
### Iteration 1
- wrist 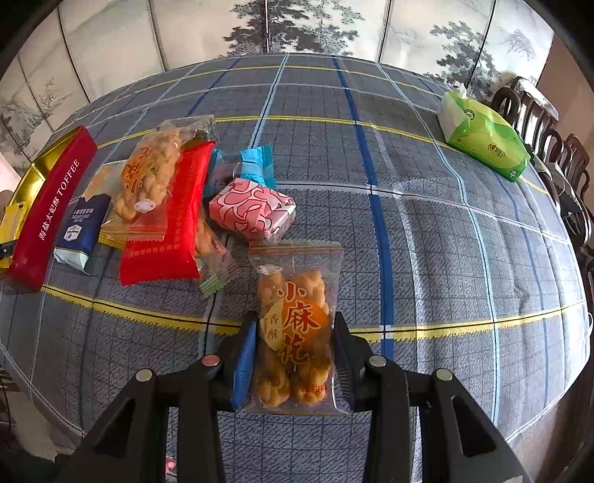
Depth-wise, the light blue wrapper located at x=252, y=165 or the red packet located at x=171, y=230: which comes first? red packet
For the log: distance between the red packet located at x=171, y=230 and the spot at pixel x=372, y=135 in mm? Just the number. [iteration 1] 211

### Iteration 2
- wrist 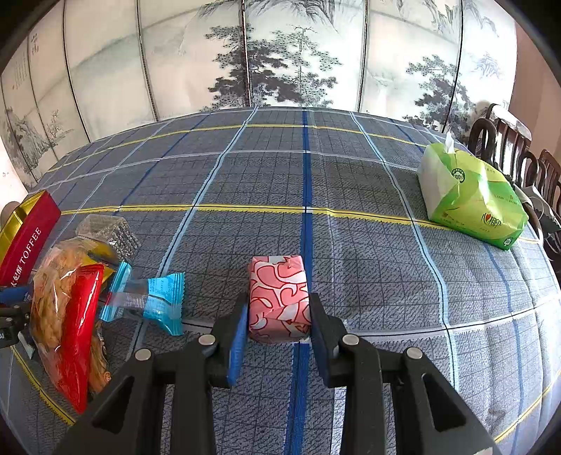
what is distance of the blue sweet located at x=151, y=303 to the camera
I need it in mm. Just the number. 107
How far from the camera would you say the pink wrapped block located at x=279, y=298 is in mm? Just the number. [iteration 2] 107

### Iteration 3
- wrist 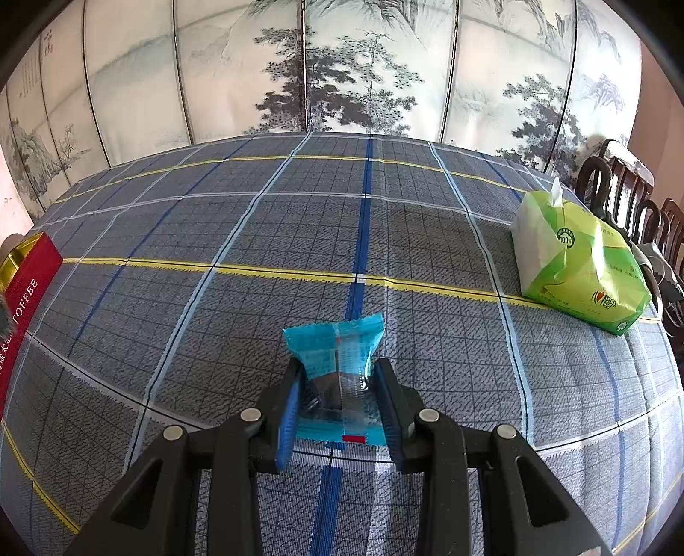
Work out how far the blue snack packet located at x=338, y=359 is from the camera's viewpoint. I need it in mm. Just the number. 101
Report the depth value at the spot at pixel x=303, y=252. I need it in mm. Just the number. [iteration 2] 153
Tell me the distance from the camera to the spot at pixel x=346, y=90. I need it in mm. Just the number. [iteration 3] 659
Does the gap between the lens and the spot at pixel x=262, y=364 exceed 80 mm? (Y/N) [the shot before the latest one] Y
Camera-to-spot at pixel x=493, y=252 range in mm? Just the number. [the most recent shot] 191
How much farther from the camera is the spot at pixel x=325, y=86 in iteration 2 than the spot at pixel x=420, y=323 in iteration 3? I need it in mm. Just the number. 577
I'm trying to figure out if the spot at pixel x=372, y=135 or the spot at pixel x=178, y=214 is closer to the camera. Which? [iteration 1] spot at pixel x=178, y=214
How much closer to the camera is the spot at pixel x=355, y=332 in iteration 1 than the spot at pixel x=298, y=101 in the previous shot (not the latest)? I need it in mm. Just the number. 653
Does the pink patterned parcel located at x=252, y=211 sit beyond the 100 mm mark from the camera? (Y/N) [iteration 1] Y
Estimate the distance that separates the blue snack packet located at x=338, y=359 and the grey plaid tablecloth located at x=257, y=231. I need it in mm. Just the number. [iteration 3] 142
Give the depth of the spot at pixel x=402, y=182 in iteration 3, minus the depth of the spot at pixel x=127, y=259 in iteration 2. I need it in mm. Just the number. 117
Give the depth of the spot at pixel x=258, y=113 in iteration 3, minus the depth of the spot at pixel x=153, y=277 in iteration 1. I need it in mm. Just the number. 610
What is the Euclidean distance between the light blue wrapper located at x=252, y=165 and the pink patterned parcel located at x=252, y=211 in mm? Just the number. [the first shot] 46
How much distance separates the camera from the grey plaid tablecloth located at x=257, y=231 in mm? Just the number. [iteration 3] 202
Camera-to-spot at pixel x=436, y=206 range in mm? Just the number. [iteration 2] 160
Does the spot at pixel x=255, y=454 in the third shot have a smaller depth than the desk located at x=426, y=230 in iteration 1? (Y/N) Y
